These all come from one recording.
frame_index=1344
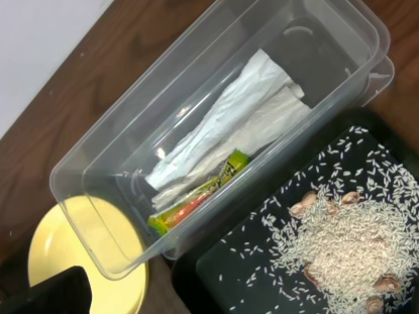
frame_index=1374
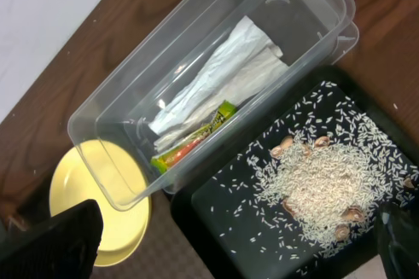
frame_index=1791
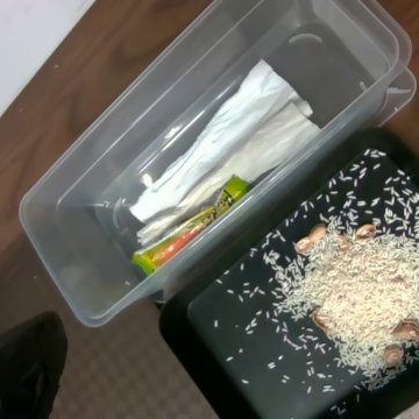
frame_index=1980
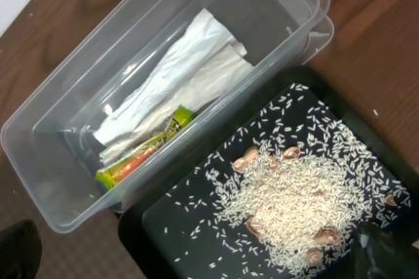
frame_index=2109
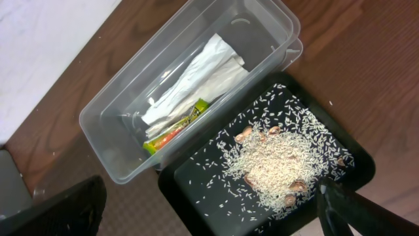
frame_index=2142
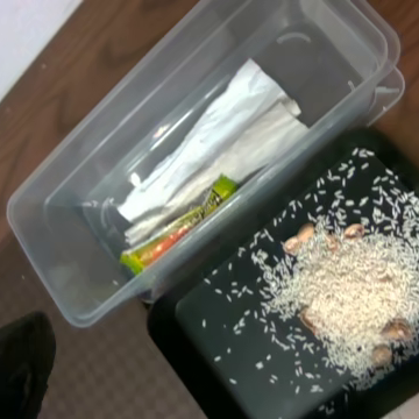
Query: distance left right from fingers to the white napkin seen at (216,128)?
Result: left: 0.019 m
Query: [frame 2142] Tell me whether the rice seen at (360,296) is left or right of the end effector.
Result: right
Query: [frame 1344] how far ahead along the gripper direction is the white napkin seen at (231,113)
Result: 0.284 m
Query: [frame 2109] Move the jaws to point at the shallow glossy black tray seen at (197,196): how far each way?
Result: left: 0.019 m; down: 0.206 m
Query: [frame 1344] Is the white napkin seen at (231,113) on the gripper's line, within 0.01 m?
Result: no
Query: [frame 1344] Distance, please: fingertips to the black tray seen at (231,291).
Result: 0.290 m
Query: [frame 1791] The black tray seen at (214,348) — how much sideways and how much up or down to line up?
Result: left: 0.033 m; down: 0.210 m
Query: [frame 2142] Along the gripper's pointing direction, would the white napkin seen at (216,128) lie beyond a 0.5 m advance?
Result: no
